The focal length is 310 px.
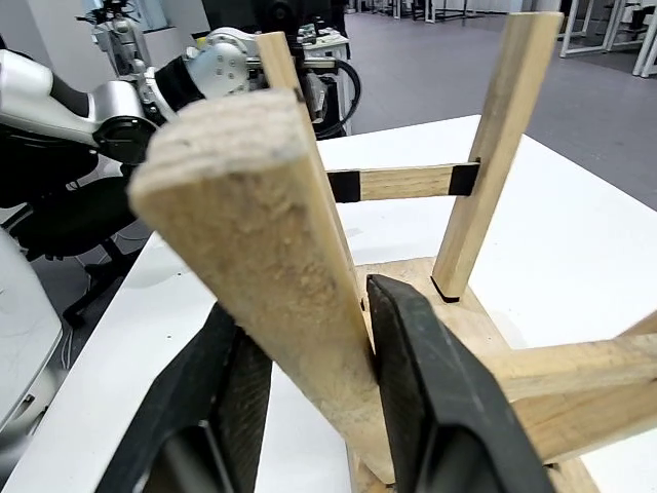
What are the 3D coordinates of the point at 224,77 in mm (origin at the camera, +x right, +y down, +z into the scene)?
(-108, -202, 335)

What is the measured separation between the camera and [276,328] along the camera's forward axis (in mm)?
63

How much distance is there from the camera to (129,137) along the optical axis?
0.34 metres

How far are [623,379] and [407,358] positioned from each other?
0.11m

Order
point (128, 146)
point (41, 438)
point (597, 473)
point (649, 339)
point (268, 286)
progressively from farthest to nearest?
point (128, 146) > point (41, 438) > point (597, 473) > point (649, 339) > point (268, 286)

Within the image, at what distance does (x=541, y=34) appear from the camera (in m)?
0.17

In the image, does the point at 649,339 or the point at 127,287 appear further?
the point at 127,287

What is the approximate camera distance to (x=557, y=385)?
0.11 meters

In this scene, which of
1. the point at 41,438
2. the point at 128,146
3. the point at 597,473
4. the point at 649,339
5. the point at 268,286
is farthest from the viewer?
the point at 128,146

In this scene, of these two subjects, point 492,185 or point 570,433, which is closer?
point 570,433

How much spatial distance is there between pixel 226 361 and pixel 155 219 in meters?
0.03

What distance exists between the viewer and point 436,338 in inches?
2.48

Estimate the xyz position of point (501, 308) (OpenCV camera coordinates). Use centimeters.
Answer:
(17.5, 4.2, 31.1)

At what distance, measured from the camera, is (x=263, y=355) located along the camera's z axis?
7.6cm

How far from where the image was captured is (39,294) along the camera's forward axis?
0.974 ft

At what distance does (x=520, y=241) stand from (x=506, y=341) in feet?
0.52

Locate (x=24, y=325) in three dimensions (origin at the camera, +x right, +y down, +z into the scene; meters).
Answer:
(-0.266, 0.052, 0.273)

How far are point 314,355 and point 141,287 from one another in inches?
16.65

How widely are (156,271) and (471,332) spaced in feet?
1.33

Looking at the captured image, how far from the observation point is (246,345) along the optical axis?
6.7 centimetres

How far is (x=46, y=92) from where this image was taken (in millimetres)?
292

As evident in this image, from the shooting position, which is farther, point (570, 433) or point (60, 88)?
point (60, 88)

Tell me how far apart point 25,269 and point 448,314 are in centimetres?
40.5
